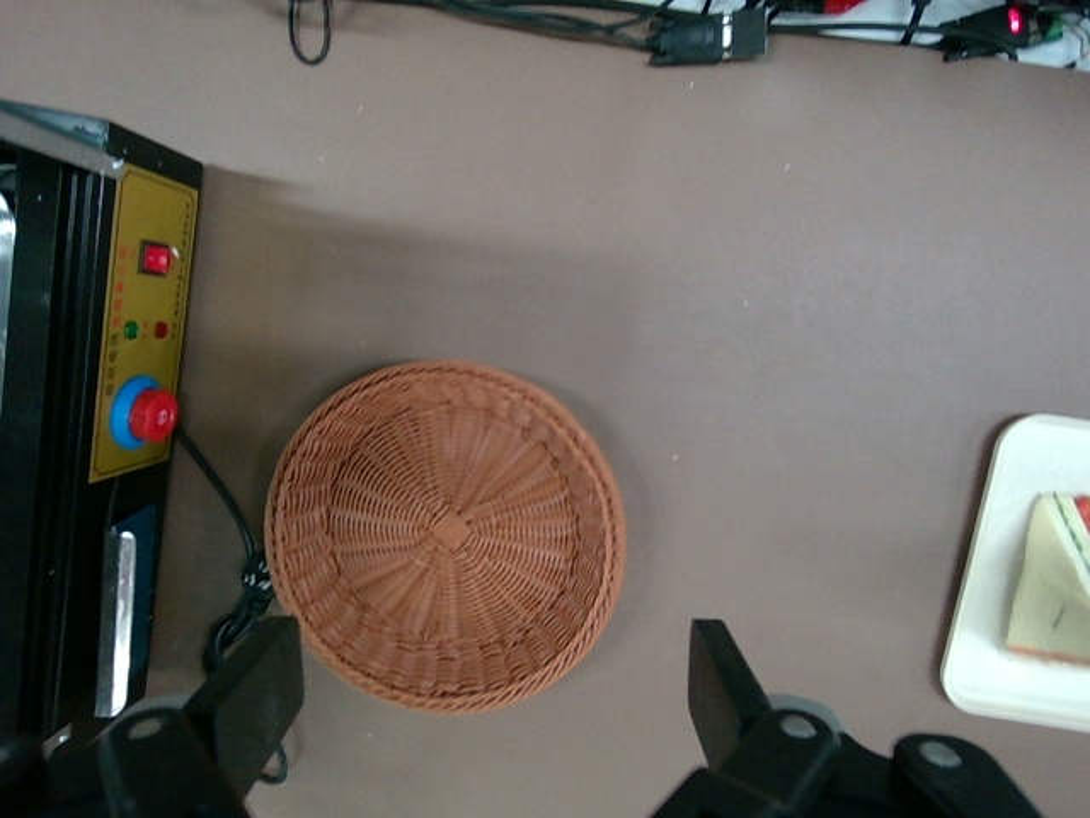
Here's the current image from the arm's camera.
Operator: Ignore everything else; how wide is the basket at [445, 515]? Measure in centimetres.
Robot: Best guess: 28.9 cm.
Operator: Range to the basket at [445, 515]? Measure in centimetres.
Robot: 56.5 cm from the camera.
